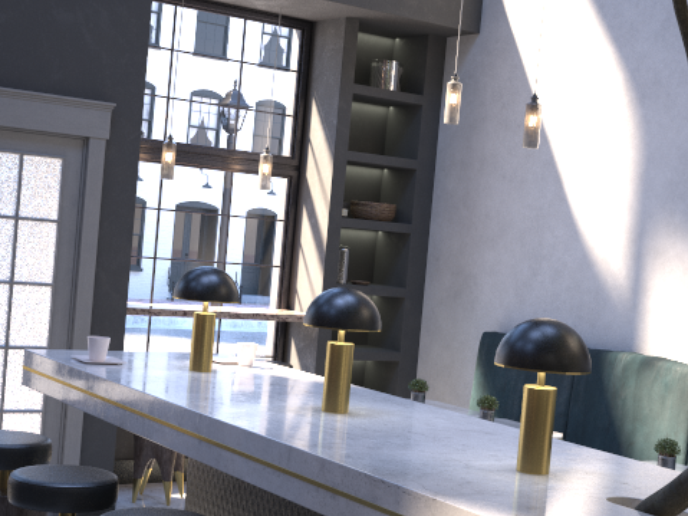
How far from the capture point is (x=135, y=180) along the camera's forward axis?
6.98 metres

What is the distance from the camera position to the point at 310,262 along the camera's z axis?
323 inches

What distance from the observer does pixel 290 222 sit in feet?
27.4

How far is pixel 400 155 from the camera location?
28.2 ft

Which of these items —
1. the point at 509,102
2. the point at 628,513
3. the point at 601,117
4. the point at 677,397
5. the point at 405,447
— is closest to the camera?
the point at 628,513

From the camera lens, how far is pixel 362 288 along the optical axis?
824 cm

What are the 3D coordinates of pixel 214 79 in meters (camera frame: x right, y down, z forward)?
(-0.80, -1.11, 8.03)

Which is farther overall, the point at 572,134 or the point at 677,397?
the point at 572,134

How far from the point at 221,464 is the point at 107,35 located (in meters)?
3.59

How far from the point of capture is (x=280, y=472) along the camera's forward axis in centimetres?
357

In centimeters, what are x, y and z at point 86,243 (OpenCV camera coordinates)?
(-135, -7, 680)

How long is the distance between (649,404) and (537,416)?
331cm

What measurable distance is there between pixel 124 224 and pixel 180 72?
1.36m

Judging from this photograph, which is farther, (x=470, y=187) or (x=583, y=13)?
(x=470, y=187)

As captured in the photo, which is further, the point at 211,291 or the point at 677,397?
the point at 677,397

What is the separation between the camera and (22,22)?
6593 mm

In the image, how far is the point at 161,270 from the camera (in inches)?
312

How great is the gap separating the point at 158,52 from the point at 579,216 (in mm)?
2726

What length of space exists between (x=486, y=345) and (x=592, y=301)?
80cm

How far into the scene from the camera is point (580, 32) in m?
7.38

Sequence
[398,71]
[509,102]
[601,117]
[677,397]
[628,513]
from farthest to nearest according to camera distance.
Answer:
[398,71] > [509,102] > [601,117] > [677,397] > [628,513]

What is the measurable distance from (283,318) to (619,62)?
2560 mm

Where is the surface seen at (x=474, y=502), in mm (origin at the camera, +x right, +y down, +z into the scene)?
(305, 570, 2953)
